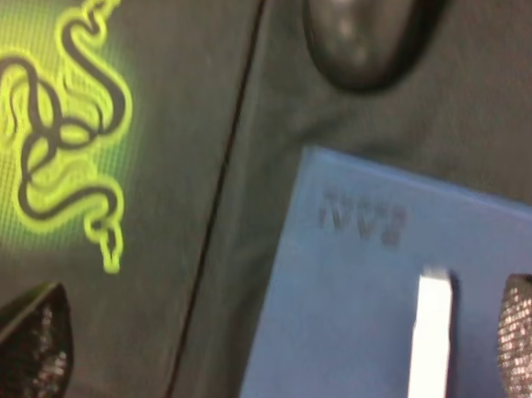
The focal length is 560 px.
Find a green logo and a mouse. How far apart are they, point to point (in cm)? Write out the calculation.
Green logo: at (59, 121), depth ≈ 31.9 cm
Mouse: at (367, 17), depth ≈ 25.7 cm
Difference across the image ≈ 16.8 cm
Depth difference = 31.9 − 25.7 = 6.2 cm
Straight-line distance = √(difference across the image² + depth difference²) = √(16.8² + 6.2²) = 17.9 cm
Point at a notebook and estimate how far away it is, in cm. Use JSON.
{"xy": [353, 324], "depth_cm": 27.9}
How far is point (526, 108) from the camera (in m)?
0.274
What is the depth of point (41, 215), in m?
0.326
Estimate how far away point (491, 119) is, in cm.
27.7
